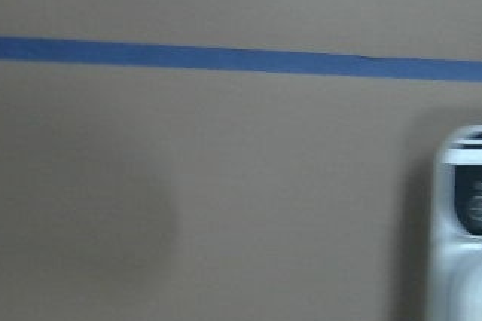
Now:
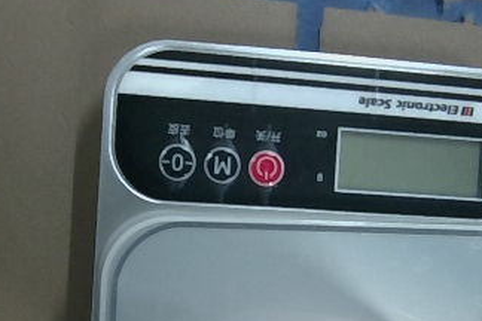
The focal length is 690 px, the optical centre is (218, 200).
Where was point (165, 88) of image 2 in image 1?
[478, 159]
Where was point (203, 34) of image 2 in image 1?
[479, 112]
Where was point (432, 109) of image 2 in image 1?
out of view
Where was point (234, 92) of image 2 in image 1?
out of view
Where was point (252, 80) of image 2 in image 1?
out of view
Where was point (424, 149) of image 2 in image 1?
out of view
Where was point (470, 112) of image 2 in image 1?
out of view
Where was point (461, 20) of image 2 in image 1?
out of view
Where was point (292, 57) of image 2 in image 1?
out of view
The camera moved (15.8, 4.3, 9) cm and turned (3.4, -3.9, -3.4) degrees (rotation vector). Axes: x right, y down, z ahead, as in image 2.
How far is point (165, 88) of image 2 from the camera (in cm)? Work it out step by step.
In image 1: (478, 159)
Lens distortion: small
Corrected for the turn = (478, 159) rotated by (-3.4, 3.9, 3.4) degrees = (534, 217)
Parallax in x = 534 - 165 = 369 px
Pixels from centre = 534 - 218 = 316 px
Depth = (focal length · move right - pixels from centre · move ahead) / parallax = (690 · 15.8 - 316 · 9) / 369 = (10902 - 2844) / 369 = 8058 / 369 = 21.8 cm
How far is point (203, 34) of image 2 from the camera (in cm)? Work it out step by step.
In image 1: (479, 112)
Lens distortion: small
Corrected for the turn = (479, 112) rotated by (-3.4, 3.9, 3.4) degrees = (536, 169)
Parallax in x = 536 - 203 = 333 px
Pixels from centre = 536 - 218 = 318 px
Depth = (focal length · move right - pixels from centre · move ahead) / parallax = (690 · 15.8 - 318 · 9) / 333 = (10902 - 2862) / 333 = 8040 / 333 = 24.1 cm
